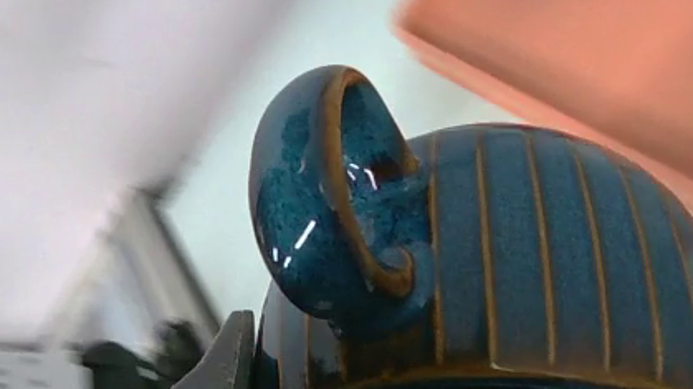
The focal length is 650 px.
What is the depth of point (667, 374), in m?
0.084
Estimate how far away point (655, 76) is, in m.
0.361
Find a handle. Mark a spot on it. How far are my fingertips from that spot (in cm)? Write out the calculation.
Where the fingertips would meet: pixel (290, 327), depth ≈ 14.9 cm
Handle: pixel (329, 151), depth ≈ 8.4 cm
Ahead = object depth - fingertip depth = 8.4 - 14.9 = -6.5 cm
Right of the fingertips ≈ 0.6 cm
Down from the fingertips ≈ -3.0 cm
Total distance = √(ahead² + right² + down²) = √((-6.5)² + 0.6² + (-3.0)²) = 7.2 cm
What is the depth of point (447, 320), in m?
0.086
